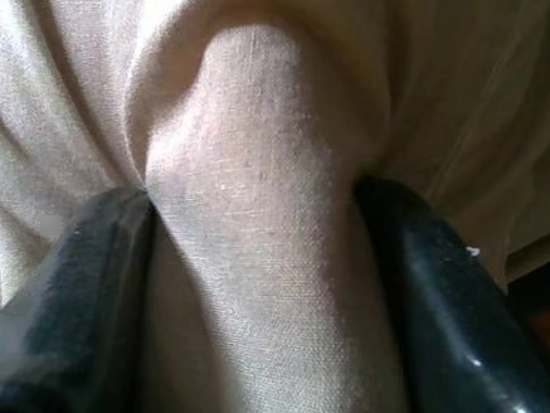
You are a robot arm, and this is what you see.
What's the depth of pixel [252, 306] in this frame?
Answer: about 2.7 inches
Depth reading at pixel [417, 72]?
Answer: about 3.6 inches
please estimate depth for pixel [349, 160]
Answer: about 2.8 inches
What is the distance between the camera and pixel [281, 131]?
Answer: about 2.6 inches
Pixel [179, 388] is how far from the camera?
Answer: about 2.7 inches
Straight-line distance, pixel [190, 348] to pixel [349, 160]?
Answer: about 1.4 inches
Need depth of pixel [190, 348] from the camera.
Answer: about 2.8 inches
